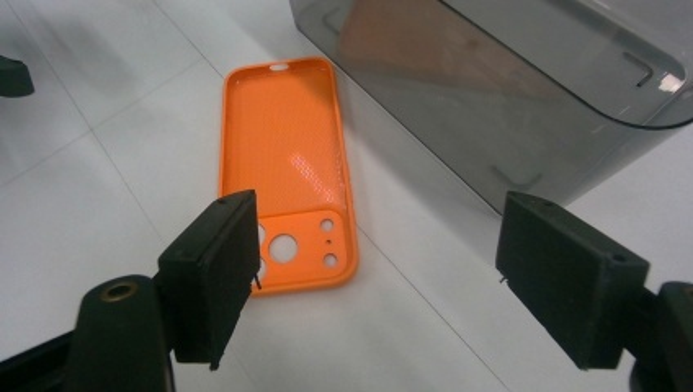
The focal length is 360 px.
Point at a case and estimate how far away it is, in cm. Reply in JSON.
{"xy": [288, 167], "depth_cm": 21.7}
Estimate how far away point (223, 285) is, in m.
0.07
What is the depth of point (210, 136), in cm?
23.4
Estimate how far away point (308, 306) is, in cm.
18.9
